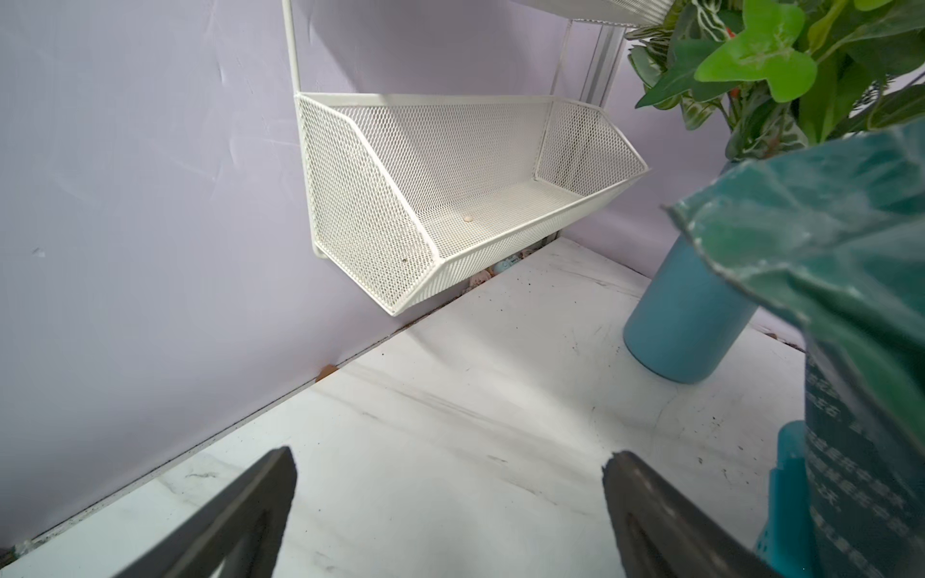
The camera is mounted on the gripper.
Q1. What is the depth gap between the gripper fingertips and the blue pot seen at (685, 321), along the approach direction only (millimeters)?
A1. Estimated 217 millimeters.

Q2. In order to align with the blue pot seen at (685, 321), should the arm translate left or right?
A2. I'm going with right.

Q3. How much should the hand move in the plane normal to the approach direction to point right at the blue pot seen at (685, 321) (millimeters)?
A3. It's 232 millimeters to the right and 92 millimeters down in the gripper's frame.

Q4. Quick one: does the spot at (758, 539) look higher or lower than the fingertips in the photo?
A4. The spot at (758, 539) is lower in the photo.

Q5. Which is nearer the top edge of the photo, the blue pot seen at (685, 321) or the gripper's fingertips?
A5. The blue pot seen at (685, 321) is nearer the top of the photo than the gripper's fingertips.

